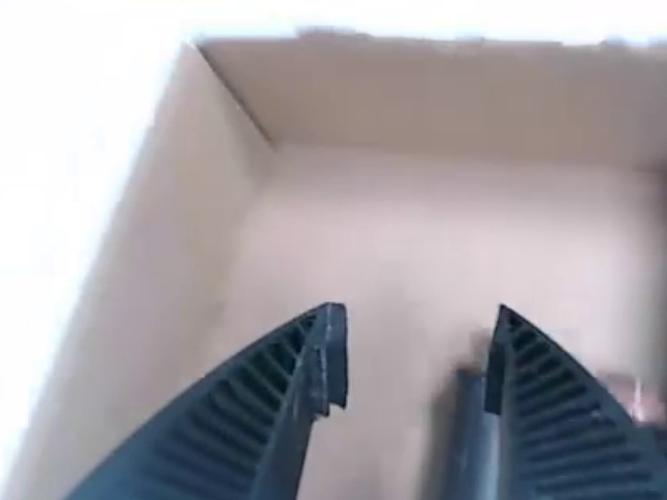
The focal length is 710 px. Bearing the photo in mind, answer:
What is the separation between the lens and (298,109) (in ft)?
0.697

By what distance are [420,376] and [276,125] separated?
9.2cm

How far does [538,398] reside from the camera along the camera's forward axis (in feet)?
0.339

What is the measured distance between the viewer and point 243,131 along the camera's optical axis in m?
0.219

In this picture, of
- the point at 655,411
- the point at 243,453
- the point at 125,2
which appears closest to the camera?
the point at 243,453

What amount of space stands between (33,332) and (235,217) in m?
0.064

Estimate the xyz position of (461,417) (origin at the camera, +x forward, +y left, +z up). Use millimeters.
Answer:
(167, -30, -40)

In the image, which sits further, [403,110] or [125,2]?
[125,2]

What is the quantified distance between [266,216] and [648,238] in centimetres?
10.9

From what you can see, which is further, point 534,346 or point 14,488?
point 14,488

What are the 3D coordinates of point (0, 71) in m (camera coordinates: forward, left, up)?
(0.258, 0.116, 0.063)

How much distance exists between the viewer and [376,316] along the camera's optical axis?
189mm

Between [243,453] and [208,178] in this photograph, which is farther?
[208,178]

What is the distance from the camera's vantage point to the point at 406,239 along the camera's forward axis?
0.197 metres

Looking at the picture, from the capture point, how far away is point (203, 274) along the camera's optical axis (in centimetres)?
20.6

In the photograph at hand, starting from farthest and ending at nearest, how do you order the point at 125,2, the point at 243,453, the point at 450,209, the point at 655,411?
the point at 125,2, the point at 450,209, the point at 655,411, the point at 243,453

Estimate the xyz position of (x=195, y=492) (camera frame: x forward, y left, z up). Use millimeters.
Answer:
(89, 16, -29)

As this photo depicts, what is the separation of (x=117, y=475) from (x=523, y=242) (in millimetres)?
127

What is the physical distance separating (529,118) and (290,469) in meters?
0.118

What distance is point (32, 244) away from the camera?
0.222m

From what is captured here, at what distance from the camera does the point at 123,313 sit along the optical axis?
0.184 m

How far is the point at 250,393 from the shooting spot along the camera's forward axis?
10.8cm

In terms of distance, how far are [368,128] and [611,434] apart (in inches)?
5.19
